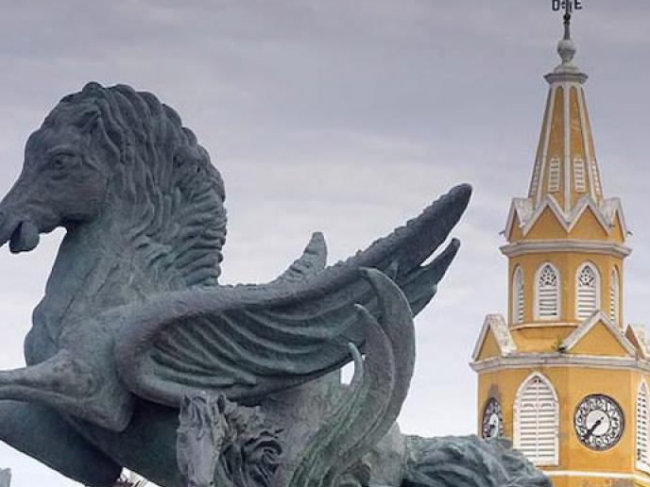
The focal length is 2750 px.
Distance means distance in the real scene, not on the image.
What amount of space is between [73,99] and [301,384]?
146 cm

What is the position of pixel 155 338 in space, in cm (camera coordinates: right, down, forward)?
(-65, 37, 1063)

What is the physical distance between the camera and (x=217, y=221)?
36.1ft

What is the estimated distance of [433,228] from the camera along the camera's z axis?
35.8ft

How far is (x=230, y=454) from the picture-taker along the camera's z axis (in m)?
10.5

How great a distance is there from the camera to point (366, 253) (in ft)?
35.9

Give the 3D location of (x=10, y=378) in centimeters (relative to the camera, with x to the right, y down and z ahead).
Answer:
(-119, 51, 1041)

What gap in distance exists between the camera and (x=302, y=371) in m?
10.8

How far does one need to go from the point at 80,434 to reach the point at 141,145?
1177 millimetres

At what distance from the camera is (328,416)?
1077cm

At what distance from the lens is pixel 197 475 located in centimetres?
998

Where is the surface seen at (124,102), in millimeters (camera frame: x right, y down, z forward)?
(-798, -562, 10944)

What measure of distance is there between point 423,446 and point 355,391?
878mm

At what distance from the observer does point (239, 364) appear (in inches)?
428

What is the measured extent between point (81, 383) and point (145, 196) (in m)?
0.87

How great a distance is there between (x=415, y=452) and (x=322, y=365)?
0.76 meters

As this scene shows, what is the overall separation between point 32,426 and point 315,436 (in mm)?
1171

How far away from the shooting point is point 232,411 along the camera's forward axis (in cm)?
1039
